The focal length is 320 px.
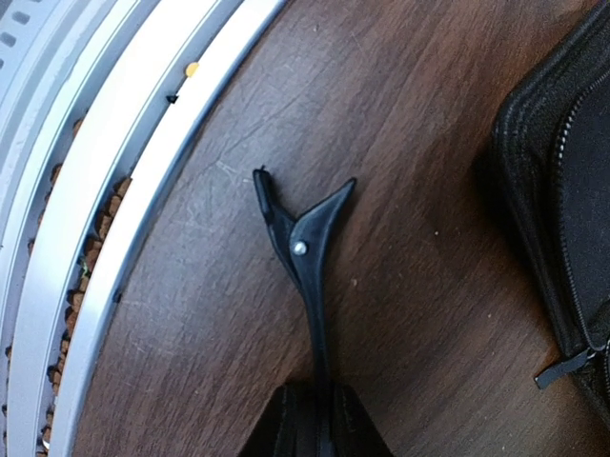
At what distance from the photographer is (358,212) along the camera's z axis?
92mm

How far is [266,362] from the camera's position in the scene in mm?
94

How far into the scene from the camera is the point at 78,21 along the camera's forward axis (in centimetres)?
8.4

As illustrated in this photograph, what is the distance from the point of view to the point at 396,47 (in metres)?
0.089

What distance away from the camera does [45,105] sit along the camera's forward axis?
3.39 inches

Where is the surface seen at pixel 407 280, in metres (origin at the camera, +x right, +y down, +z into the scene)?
(0.029, 0.016, 0.093)

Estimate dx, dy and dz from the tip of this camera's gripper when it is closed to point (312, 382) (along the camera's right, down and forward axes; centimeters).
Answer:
(-0.1, -0.5, 0.2)

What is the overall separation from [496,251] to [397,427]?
0.227ft

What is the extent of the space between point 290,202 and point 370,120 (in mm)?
34

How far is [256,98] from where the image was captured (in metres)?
0.090

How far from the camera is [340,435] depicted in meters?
0.069

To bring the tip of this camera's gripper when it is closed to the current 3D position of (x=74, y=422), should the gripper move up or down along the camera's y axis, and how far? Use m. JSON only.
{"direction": "down", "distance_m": 0.030}

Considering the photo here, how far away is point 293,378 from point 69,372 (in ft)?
0.296

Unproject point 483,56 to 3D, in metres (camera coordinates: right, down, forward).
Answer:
(0.060, -0.059, 0.090)

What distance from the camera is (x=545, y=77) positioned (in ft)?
0.217

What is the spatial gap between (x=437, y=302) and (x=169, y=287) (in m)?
0.083

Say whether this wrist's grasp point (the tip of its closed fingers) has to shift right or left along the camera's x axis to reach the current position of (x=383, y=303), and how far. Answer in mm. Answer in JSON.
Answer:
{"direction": "right", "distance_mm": 20}

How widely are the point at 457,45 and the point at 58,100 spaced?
142mm

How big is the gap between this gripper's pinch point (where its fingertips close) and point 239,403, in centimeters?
2.5

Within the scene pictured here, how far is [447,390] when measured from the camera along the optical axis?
0.312 feet

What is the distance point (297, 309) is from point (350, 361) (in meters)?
0.024

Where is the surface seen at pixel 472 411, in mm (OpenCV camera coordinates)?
(60, 69, 96)
